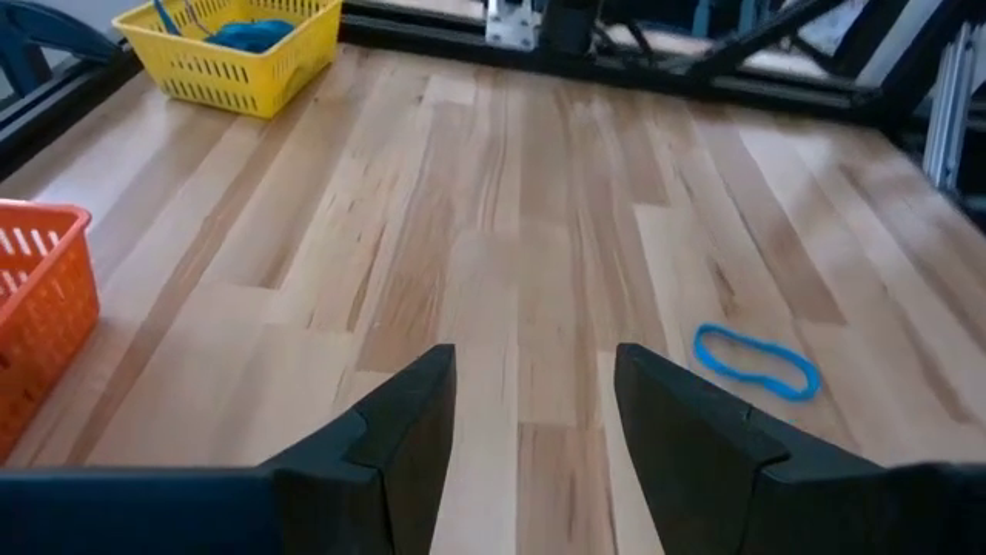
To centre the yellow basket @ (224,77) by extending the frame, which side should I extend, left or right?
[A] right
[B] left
[B]
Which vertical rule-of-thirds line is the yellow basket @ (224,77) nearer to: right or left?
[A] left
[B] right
[A]
